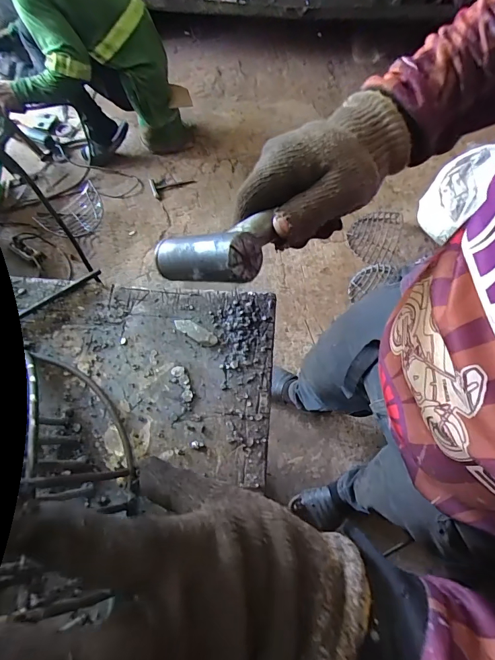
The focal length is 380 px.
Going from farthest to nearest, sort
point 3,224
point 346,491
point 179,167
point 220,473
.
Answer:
point 179,167 > point 3,224 > point 346,491 > point 220,473

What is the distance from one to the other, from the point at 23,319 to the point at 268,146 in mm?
244

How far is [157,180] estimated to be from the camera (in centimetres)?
158.4

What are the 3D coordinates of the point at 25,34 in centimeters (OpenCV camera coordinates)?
(-68.0, -90.4, 116.4)

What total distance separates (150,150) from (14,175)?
0.53 m

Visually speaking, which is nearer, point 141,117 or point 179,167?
point 141,117

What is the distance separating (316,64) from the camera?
6.035 feet

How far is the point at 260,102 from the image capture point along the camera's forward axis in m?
1.83

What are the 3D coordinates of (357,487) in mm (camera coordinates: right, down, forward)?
(196, 281, 678)

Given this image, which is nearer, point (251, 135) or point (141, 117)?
point (141, 117)

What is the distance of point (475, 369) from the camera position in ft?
0.69

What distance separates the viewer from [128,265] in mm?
1398

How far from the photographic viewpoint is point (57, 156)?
1.57 metres

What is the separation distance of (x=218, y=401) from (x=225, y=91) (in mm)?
1945

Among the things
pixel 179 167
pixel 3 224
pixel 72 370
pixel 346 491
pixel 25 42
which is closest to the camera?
pixel 72 370

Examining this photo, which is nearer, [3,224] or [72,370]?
[72,370]

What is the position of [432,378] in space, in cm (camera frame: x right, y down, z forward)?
(12.1, 3.1, 24.9)

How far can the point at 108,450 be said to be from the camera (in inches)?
11.04

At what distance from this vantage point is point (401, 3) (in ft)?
5.46

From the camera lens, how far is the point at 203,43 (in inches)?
70.72

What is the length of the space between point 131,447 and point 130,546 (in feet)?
0.44

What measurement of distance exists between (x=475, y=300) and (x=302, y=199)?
0.13m

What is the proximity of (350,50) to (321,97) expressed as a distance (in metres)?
0.25
